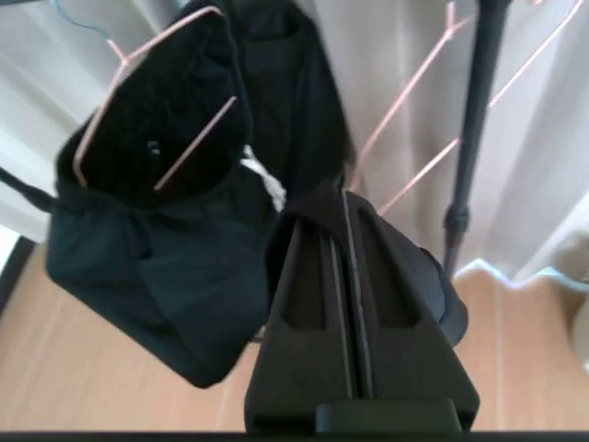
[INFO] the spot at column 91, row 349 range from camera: 155cm
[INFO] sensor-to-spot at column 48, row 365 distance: 155cm
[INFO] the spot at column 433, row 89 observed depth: 63cm
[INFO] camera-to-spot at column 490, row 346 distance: 117cm
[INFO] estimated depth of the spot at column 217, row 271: 60cm
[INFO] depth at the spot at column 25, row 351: 160cm
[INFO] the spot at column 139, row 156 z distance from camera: 49cm
